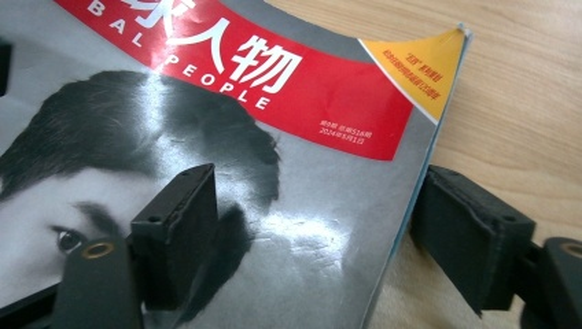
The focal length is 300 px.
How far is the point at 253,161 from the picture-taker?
9.9 centimetres

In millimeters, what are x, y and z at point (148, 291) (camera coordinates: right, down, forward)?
(-30, 27, 62)

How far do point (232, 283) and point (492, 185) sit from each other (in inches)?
3.85

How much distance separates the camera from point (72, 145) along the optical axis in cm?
10.3

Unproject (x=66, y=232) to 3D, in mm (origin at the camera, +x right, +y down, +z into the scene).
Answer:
(-68, 21, 90)

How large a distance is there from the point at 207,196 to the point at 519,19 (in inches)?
7.01

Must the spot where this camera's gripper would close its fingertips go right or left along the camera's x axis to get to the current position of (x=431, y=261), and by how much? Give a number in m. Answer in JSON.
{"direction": "right", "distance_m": 0.038}

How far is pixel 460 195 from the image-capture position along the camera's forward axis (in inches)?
2.76

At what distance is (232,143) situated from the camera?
0.337ft

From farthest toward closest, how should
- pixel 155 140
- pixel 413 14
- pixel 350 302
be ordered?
pixel 413 14, pixel 155 140, pixel 350 302

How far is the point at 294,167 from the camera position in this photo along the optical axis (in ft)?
0.321

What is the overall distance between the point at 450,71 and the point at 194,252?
4.64 inches

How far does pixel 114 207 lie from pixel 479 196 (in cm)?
10.2

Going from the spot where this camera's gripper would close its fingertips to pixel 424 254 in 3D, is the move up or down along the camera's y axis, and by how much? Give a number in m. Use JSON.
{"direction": "down", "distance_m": 0.024}

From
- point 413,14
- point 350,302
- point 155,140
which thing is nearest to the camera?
point 350,302

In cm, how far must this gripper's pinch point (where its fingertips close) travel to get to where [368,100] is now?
4.2

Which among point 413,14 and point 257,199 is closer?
point 257,199

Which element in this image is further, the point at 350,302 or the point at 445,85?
the point at 445,85

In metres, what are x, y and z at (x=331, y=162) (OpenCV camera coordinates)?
(0.013, -0.001, 0.098)

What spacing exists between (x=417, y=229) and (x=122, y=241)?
0.076m

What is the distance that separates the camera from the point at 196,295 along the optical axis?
0.079 m

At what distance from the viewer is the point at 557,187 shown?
4.24 inches

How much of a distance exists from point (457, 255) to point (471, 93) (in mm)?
90

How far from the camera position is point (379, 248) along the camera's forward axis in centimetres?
8.4

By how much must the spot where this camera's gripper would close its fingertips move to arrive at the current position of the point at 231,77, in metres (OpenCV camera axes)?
(-0.036, -0.046, 0.022)

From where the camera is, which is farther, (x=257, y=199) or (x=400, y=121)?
(x=400, y=121)

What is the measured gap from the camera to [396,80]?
0.414 ft
